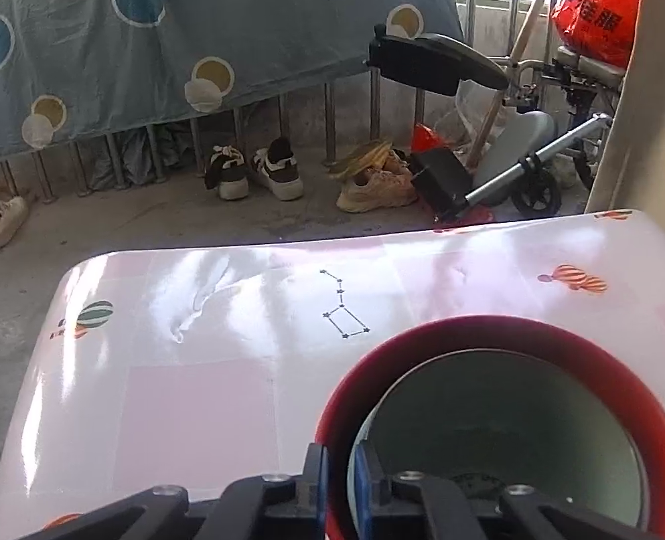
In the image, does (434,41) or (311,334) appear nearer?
(311,334)

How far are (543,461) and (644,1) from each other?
575mm

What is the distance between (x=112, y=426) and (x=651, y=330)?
1.308 feet

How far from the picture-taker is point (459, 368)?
0.628 feet

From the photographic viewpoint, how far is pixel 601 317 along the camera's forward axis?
348 mm

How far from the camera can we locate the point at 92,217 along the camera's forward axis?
149.6cm

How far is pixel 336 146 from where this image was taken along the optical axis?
5.414 ft

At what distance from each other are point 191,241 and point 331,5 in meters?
0.80

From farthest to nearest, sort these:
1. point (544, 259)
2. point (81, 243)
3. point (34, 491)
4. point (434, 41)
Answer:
1. point (81, 243)
2. point (434, 41)
3. point (544, 259)
4. point (34, 491)

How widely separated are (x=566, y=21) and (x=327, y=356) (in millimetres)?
1105

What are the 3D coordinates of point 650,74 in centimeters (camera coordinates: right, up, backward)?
(40.0, 26.5, -51.0)

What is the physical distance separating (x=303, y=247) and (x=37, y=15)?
144.5 centimetres

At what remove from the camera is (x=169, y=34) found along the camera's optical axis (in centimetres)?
133.4

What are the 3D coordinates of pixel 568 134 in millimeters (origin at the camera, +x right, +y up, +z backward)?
(429, 260, -825)

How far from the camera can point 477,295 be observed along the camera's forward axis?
0.37 meters

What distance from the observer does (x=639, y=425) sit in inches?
6.91

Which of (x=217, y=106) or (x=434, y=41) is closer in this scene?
(x=434, y=41)

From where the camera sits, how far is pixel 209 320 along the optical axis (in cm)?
35.5

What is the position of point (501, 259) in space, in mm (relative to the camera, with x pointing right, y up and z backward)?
(143, 11, -408)

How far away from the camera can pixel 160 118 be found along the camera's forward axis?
4.906ft

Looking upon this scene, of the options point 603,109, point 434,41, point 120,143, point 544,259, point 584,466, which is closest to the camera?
point 584,466

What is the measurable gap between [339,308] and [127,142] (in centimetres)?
147.3

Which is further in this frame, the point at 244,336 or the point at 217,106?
the point at 217,106
